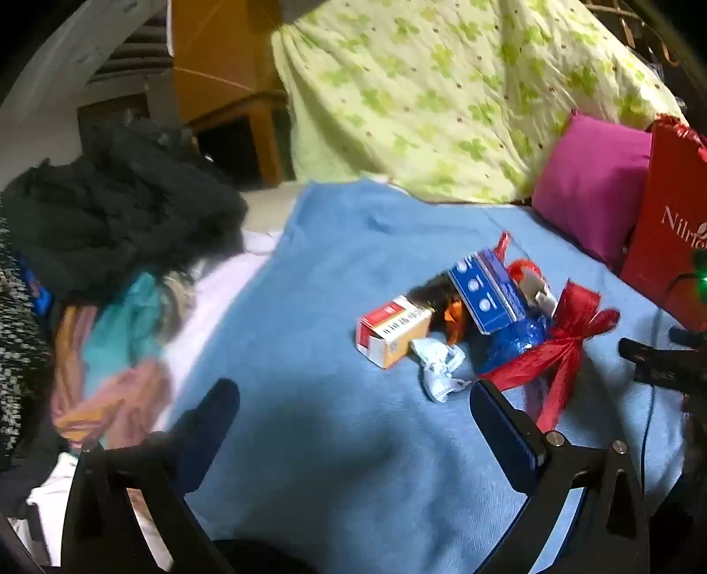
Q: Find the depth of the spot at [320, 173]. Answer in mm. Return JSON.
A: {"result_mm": 981}
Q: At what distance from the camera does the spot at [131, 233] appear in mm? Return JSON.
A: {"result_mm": 373}
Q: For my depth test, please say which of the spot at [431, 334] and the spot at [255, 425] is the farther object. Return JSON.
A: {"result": "spot at [431, 334]"}
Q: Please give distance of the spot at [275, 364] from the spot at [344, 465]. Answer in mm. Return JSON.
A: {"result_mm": 149}
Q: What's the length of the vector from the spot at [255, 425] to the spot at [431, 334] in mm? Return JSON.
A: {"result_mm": 224}
